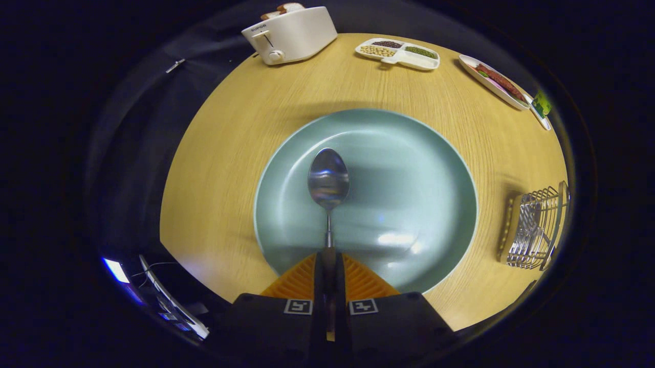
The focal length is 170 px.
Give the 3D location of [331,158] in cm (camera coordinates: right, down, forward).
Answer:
(0.0, -3.3, 14.9)

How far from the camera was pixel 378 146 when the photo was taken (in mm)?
152

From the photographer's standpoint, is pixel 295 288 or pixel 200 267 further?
pixel 200 267

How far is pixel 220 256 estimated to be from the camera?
6.87 inches

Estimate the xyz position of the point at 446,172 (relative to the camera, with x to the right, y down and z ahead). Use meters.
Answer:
(0.109, -0.020, 0.131)

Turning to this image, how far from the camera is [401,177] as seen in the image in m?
0.14

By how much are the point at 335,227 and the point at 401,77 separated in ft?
0.83

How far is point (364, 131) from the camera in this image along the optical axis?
155 millimetres

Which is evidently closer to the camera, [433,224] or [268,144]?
[433,224]

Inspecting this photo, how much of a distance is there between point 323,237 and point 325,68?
296 mm

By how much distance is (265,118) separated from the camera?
0.20 m

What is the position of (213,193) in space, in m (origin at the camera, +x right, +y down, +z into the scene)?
(-0.166, 0.005, 0.195)

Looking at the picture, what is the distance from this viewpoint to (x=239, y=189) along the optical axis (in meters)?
0.18

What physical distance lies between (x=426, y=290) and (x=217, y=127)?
0.39m

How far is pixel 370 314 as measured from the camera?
0.177 ft

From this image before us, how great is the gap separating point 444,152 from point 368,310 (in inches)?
6.08

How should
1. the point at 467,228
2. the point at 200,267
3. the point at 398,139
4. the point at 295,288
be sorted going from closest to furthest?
1. the point at 295,288
2. the point at 467,228
3. the point at 398,139
4. the point at 200,267

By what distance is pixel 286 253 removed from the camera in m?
0.14

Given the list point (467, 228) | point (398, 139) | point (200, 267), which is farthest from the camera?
point (200, 267)

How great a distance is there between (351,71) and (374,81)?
1.96 inches

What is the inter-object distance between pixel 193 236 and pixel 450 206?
34.6 centimetres

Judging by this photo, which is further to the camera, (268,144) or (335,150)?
(268,144)

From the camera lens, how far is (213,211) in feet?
0.62
